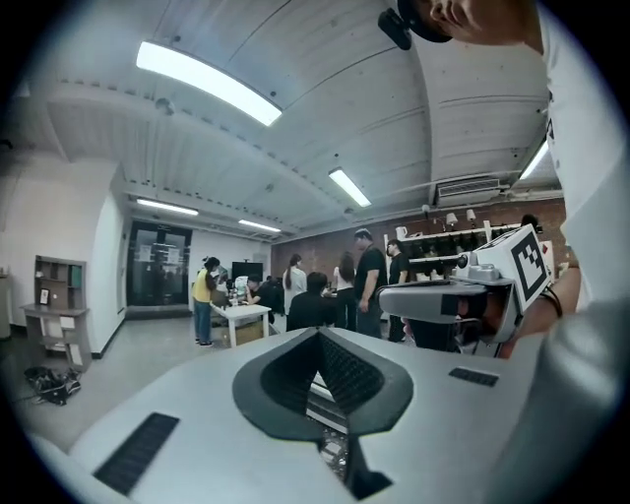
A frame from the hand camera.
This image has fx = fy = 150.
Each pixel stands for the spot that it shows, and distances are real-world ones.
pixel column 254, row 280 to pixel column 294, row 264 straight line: 0.79 m
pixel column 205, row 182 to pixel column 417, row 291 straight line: 3.37 m
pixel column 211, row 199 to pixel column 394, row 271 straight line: 4.07 m
